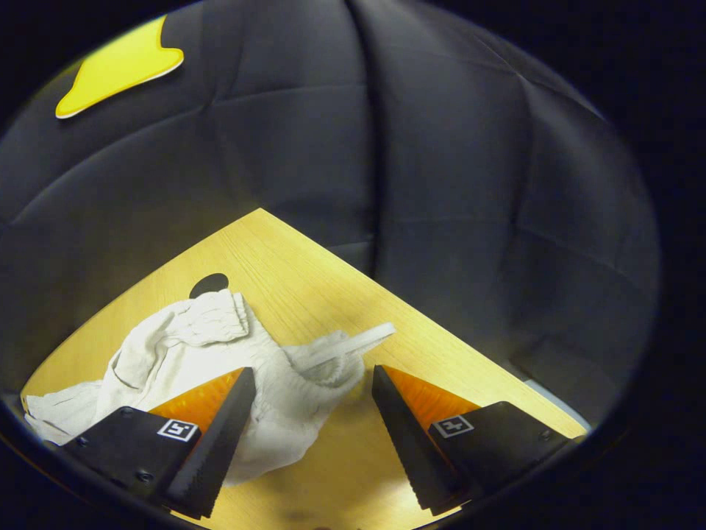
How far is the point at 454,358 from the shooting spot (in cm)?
13.7

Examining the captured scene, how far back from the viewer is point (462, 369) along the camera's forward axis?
13.0 cm

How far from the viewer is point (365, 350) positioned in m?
0.148

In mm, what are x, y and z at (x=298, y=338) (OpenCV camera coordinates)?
(-39, 61, 161)

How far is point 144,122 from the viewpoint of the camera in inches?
4.56

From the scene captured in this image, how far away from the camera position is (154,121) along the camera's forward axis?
0.124m

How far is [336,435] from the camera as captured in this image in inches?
4.11

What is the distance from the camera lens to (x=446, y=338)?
0.148 metres

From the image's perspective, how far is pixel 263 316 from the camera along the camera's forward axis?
0.587 ft
